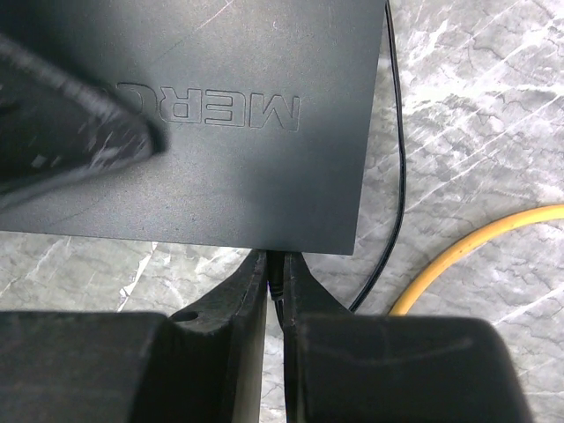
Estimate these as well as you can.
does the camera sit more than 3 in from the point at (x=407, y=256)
Yes
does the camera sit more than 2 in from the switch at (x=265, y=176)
Yes
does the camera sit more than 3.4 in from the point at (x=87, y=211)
Yes
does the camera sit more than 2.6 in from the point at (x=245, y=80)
Yes
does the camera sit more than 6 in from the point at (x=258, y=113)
No
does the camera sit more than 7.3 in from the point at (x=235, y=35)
No
